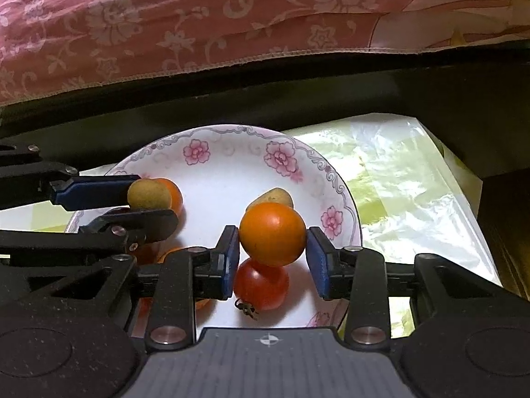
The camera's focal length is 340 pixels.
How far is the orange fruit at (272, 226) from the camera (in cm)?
14.3
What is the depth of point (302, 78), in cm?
24.5
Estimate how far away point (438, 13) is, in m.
0.214
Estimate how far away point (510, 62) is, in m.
0.235
